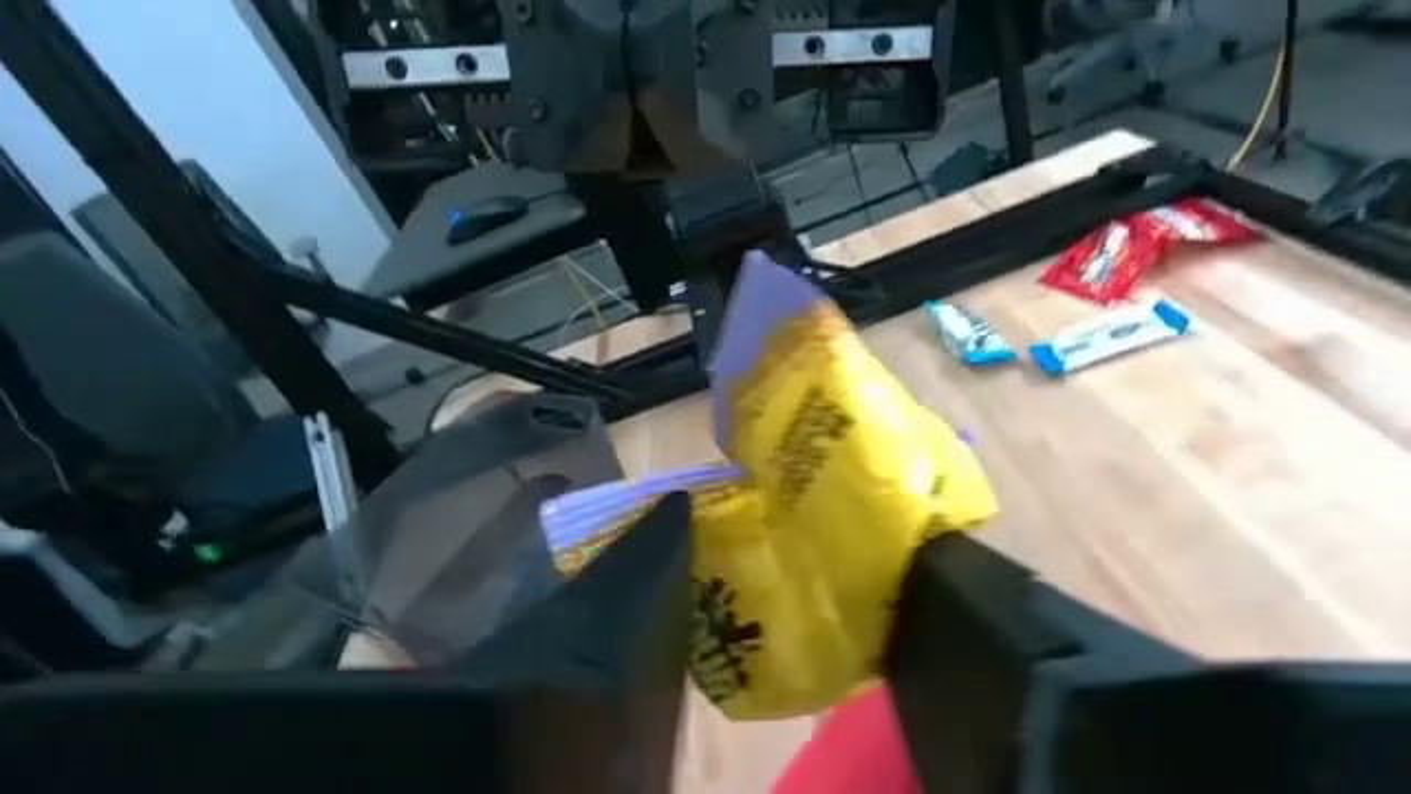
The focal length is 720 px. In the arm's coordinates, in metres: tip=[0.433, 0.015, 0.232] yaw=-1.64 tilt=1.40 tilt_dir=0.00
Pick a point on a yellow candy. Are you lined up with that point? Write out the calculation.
Yellow candy: pixel (827, 497)
Going straight down, the gripper lands at: (787, 517)
Error right in the image ≈ 0.008 m
Error up in the image ≈ -0.015 m, after correcting for the viewing angle (in raw pixels, the point is above the landing spot)
Image right, in the arm's axes = (cos(yaw), sin(yaw)) = (cos(-1.64), sin(-1.64)) = (-0.069, -0.998)
Image up, in the arm's axes = (-sin(yaw), cos(yaw)) = (0.998, -0.069)
Move = error right * image right + error up * image up = 0.008 * (-0.069, -0.998) + (-0.015) * (0.998, -0.069) = (-0.016, -0.007) m
New position = tip + move = (0.433, 0.015) + (-0.016, -0.007) = (0.417, 0.008) m
Distance to move = sqrt((-0.016)^2 + (-0.007)^2) = 0.017 m
Lined up (within 0.02 m)? 0.017 < 0.02, so yes
